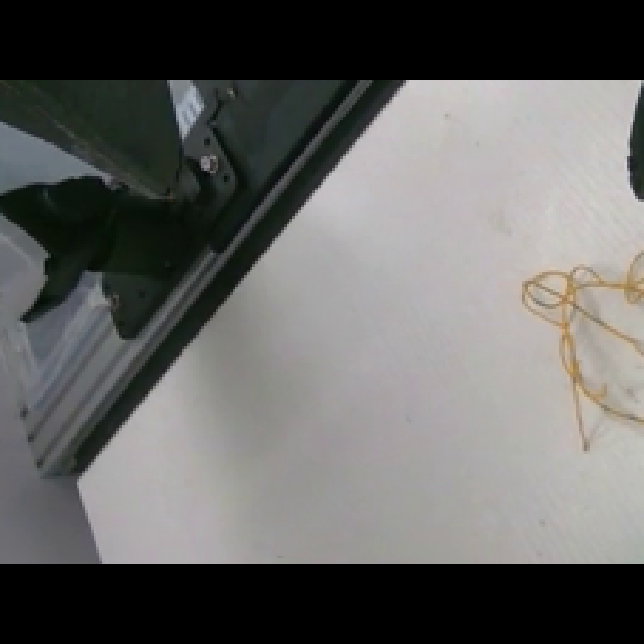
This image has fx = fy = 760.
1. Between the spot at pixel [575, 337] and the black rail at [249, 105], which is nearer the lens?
spot at pixel [575, 337]
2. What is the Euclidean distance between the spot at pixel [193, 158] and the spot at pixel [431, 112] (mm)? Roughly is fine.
230
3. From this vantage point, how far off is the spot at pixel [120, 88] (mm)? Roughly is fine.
119
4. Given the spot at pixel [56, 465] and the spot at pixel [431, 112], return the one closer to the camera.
spot at pixel [431, 112]
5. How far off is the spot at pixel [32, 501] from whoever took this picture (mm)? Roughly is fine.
775
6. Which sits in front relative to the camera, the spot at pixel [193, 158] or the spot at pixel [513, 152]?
spot at pixel [513, 152]
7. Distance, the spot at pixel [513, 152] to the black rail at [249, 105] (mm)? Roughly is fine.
233
